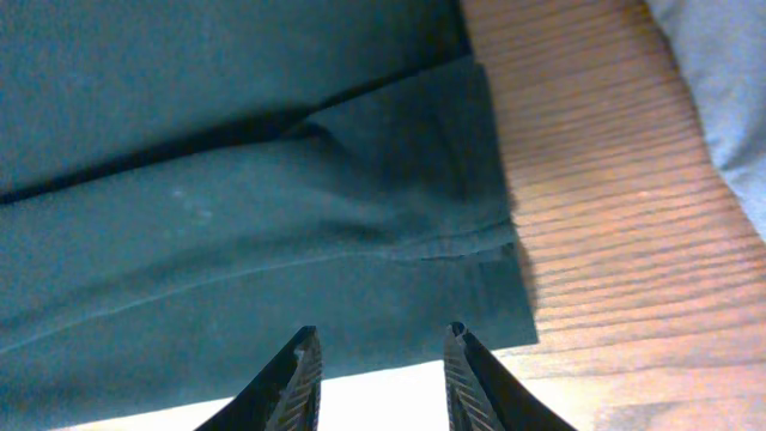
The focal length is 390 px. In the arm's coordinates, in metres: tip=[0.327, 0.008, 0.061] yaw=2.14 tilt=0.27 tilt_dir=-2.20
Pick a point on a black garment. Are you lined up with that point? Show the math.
Black garment: pixel (328, 225)
Going straight down, the gripper lands at: (397, 264)
Gap right in the image ≈ -0.030 m
Gap up in the image ≈ 0.017 m
Image right, in the arm's axes = (cos(yaw), sin(yaw)) = (cos(2.14), sin(2.14)) = (-0.539, 0.842)
Image up, in the arm's axes = (-sin(yaw), cos(yaw)) = (-0.842, -0.539)
Move = gap right × image right + gap up × image up = -0.030 × (-0.539, 0.842) + 0.017 × (-0.842, -0.539) = (0.002, -0.034) m
New position = tip + move = (0.327, 0.008) + (0.002, -0.034) = (0.329, -0.026) m
Distance to move = √(0.002² + (-0.034)²) = 0.034 m
Lined up (within 0.02 m)? 0.034 ≥ 0.02, so no
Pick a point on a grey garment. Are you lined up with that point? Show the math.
Grey garment: pixel (713, 30)
Going straight down, the gripper lands at: (397, 264)
Gap right in the image ≈ 0.105 m
Gap up in the image ≈ 0.090 m
Image right, in the arm's axes = (cos(yaw), sin(yaw)) = (cos(2.14), sin(2.14)) = (-0.539, 0.842)
Image up, in the arm's axes = (-sin(yaw), cos(yaw)) = (-0.842, -0.539)
Move = gap right × image right + gap up × image up = 0.105 × (-0.539, 0.842) + 0.090 × (-0.842, -0.539) = (-0.132, 0.040) m
New position = tip + move = (0.327, 0.008) + (-0.132, 0.040) = (0.195, 0.048) m
Distance to move = √((-0.132)² + 0.040²) = 0.138 m
Lined up (within 0.02 m)? 0.138 ≥ 0.02, so no
